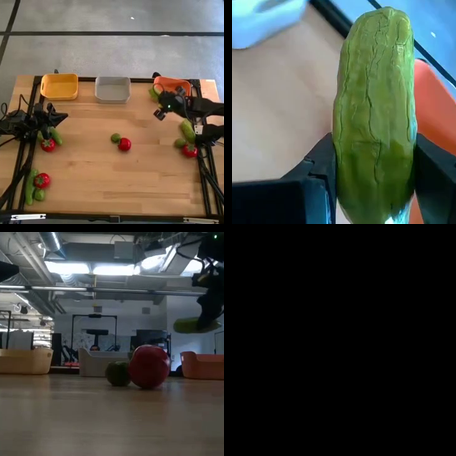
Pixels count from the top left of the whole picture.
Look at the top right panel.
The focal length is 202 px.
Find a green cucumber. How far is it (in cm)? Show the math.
Position in the image: (374, 106)
Edges: (333, 115), (415, 115)
Size in pixels = 415 - 333 = 82 px
Physical size ≈ 3.5 cm
Depth = focal length × physical size / size in pixels = 202 × 3.5 / 82 = 8.6 cm
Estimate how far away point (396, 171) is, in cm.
7.8
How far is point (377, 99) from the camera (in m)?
0.083
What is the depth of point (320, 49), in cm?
28.3
